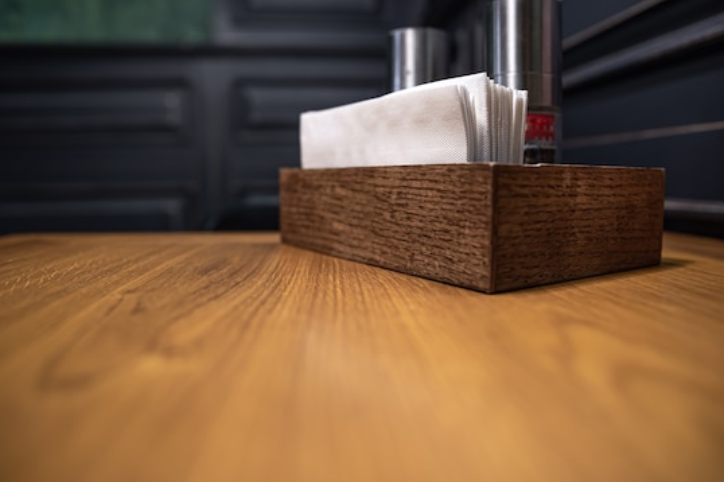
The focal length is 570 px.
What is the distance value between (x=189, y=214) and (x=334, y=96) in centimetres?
52

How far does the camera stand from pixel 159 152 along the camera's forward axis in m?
1.55

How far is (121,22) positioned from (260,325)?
5.05 feet

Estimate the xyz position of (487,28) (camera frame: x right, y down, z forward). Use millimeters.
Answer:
(96, -162, 434)

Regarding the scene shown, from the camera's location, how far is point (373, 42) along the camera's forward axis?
1577mm

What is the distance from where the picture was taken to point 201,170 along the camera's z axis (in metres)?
1.57

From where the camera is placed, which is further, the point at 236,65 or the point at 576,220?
the point at 236,65

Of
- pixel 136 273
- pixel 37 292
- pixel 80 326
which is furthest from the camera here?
pixel 136 273

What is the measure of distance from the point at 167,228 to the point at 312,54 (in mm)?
621

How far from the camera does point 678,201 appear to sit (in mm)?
631

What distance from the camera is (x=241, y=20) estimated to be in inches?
60.9

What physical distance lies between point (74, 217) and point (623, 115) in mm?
1357

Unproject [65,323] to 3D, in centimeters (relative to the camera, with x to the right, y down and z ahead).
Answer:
(-12, 3, 24)

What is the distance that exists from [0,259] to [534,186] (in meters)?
0.40

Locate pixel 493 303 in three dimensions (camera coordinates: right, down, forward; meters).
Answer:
(0.06, 0.03, 0.27)

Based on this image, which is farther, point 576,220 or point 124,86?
point 124,86

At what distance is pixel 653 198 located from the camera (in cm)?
39

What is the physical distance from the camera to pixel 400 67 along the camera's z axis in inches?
21.3

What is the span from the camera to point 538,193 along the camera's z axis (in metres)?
0.32

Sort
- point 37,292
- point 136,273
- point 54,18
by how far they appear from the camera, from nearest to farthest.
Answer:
1. point 37,292
2. point 136,273
3. point 54,18

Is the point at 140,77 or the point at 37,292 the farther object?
the point at 140,77

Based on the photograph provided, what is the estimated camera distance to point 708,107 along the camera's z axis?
1.91ft

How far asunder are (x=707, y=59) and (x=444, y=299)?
48 cm
